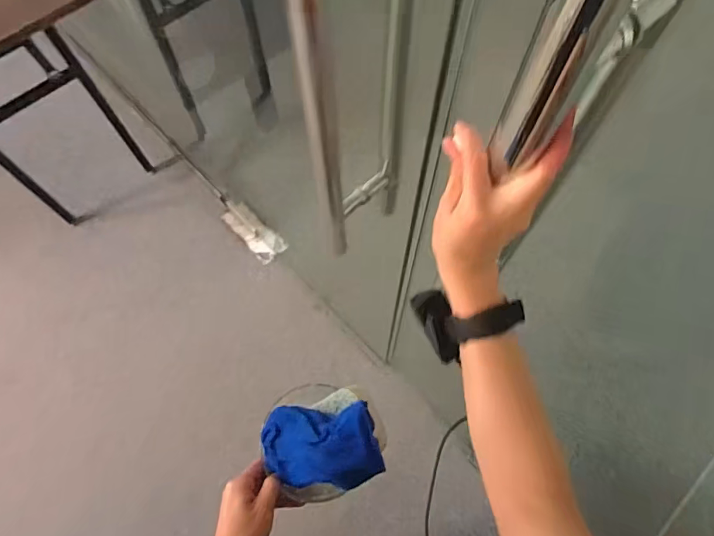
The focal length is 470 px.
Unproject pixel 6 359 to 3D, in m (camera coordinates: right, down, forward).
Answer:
(-1.386, 0.361, 1.830)

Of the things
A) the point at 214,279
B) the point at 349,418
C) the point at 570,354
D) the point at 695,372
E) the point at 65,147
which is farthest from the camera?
the point at 65,147

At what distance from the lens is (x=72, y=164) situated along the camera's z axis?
1932mm

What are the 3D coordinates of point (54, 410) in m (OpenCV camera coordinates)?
(-1.198, 0.563, 1.835)

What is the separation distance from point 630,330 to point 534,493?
1.18 metres

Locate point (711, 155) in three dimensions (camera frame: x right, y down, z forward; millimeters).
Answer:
(820, -260, 1106)

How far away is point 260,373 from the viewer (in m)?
1.58

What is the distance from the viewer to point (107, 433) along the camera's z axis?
175.3cm

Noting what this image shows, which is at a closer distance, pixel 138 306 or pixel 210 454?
pixel 210 454

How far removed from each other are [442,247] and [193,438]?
1458 millimetres

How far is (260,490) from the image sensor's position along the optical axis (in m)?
0.49

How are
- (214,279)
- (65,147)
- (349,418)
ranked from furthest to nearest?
(65,147) > (214,279) > (349,418)

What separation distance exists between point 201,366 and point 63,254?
717mm

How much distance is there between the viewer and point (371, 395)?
4.865ft

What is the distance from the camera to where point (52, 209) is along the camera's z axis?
5.532ft

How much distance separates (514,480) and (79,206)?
2116 millimetres

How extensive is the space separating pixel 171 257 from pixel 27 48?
0.77 metres

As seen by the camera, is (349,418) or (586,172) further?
(586,172)

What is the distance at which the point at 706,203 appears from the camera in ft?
3.79

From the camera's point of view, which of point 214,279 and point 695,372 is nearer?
point 695,372

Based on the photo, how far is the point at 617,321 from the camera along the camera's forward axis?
1399mm

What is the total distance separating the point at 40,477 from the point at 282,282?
1277 millimetres

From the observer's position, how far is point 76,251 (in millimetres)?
1789
